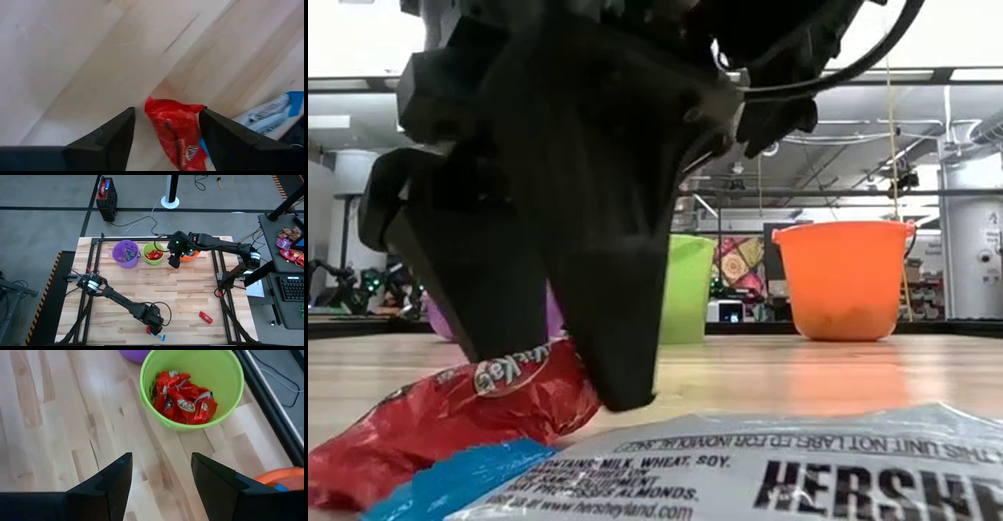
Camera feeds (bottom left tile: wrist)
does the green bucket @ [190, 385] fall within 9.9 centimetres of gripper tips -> no
